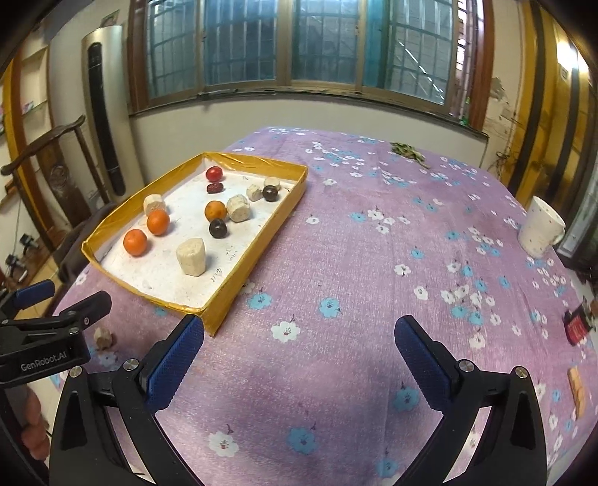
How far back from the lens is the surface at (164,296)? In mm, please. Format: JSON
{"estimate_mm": 213}
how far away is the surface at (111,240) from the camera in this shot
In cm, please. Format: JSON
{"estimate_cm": 25.6}
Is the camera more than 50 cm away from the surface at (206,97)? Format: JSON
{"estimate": true}
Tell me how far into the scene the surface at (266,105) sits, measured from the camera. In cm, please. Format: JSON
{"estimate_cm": 122.2}
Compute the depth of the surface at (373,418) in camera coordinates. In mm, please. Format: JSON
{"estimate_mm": 136}
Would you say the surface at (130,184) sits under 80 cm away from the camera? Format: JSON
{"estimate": false}
